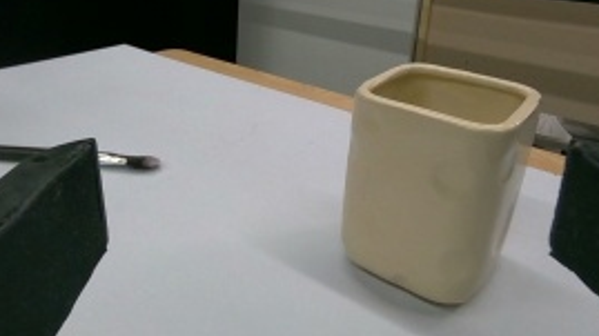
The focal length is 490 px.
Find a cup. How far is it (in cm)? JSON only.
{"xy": [435, 181], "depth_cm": 22.6}
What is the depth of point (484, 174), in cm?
21.6
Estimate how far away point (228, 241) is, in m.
0.301
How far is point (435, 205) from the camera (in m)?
0.230
